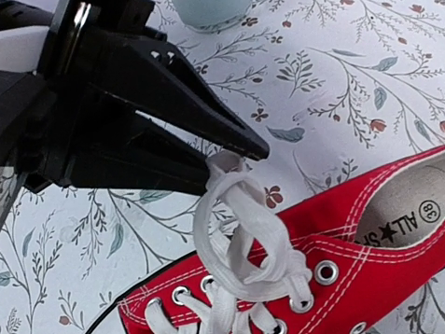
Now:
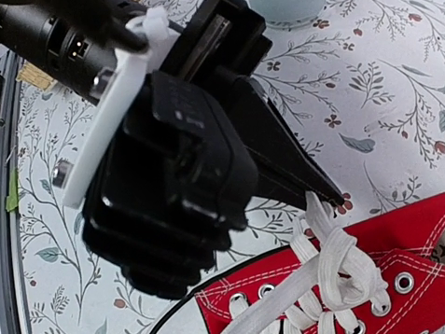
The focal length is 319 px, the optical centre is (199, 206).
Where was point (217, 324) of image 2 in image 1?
[137, 331]
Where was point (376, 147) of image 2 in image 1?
[306, 135]
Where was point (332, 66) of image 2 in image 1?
[259, 61]
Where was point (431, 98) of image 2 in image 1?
[365, 77]
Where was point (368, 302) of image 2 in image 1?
[286, 298]
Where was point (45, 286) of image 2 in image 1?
[0, 310]
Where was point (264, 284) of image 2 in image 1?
[178, 286]
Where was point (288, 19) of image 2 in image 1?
[216, 21]
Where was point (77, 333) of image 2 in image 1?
out of view
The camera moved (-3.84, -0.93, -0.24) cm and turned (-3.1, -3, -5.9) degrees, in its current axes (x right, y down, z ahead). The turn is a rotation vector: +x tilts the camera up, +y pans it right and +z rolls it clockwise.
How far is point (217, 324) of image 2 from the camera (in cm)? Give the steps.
Match in image 1: (137, 331)
Lens distortion: too large to triangulate
Depth ≈ 15.6 cm
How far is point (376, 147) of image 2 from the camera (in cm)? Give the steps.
Match in image 1: (306, 135)
Lens distortion: too large to triangulate
Depth ≈ 20.3 cm
